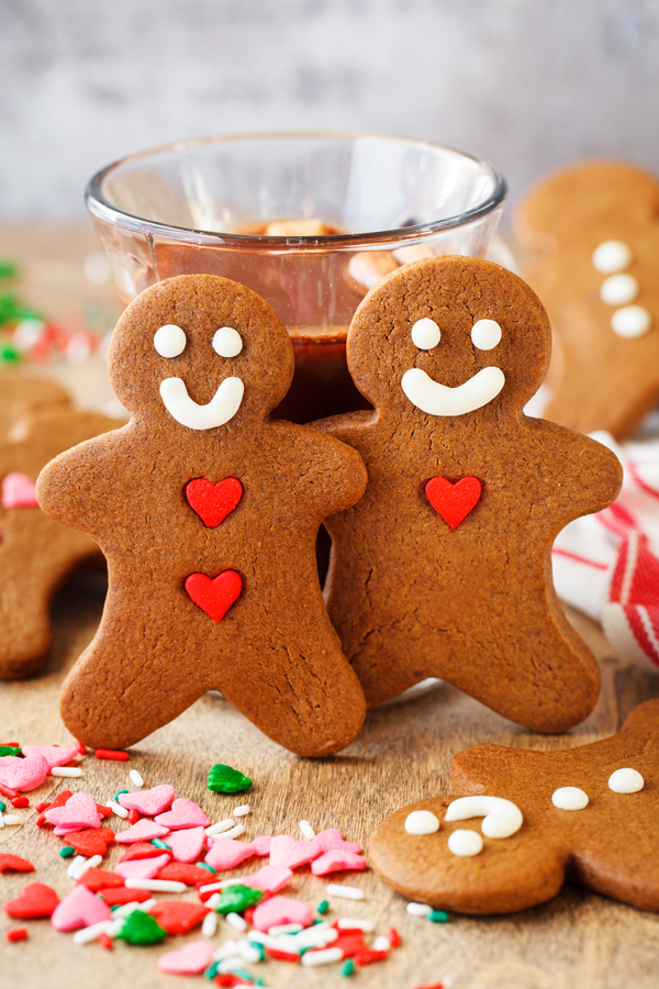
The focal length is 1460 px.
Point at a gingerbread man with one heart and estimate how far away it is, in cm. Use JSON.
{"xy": [460, 498], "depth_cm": 30.9}
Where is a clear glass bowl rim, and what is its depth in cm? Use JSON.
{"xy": [286, 243], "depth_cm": 30.2}
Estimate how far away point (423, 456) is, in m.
0.307
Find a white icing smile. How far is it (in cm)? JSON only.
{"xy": [451, 396], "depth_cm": 30.0}
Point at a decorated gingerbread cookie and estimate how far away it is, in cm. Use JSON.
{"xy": [207, 529], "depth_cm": 30.5}
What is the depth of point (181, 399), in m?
0.295
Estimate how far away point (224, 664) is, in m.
0.311
